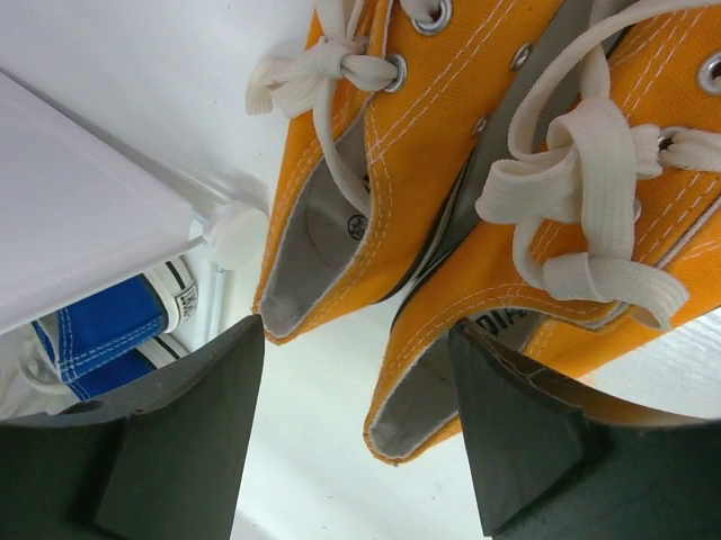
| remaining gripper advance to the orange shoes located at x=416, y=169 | 1.7 centimetres |
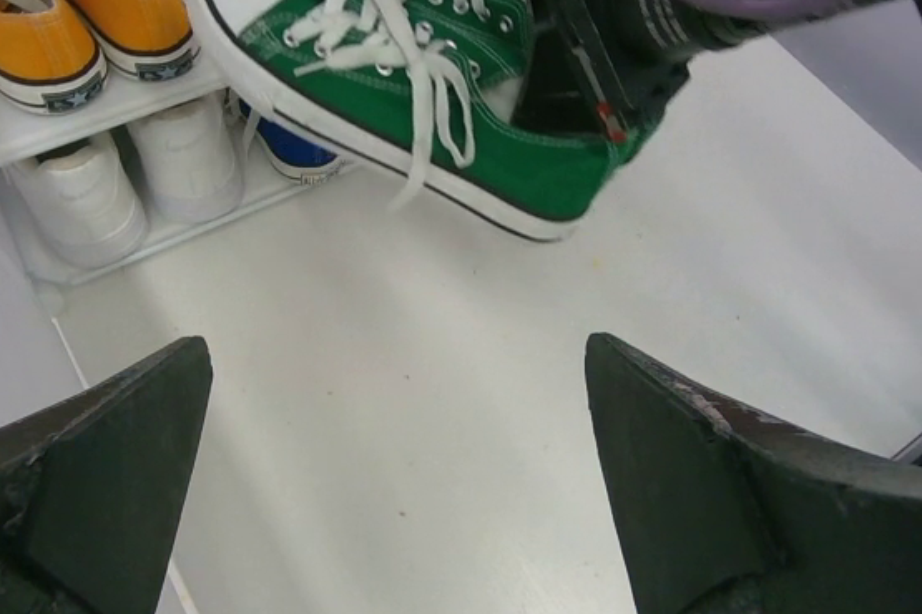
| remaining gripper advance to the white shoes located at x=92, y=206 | 24.6 centimetres |
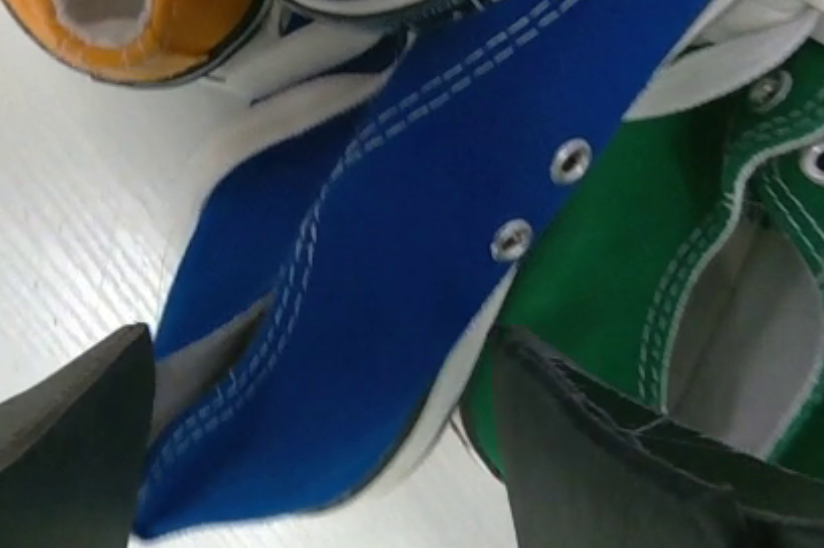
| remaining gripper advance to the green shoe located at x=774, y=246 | 1.5 centimetres |
